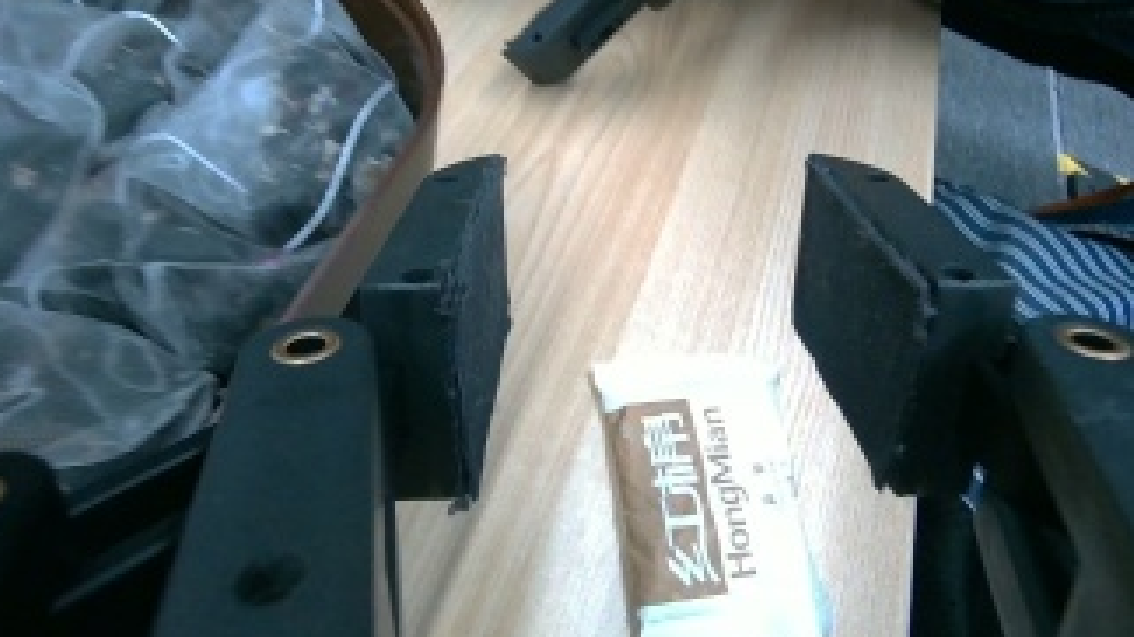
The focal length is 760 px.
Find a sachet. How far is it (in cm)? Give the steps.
Position in the image: (712, 523)
Edges: (619, 519), (792, 489)
Size in the image = sqrt((792 - 619)**2 + (519 - 489)**2) = 176 px
Physical size ~ 4.1 cm
Distance = focal length * physical size / size in the image = 760 * 4.1 / 176 = 17.7 cm
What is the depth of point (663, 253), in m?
0.216
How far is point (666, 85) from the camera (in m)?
0.260
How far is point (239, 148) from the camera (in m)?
0.139
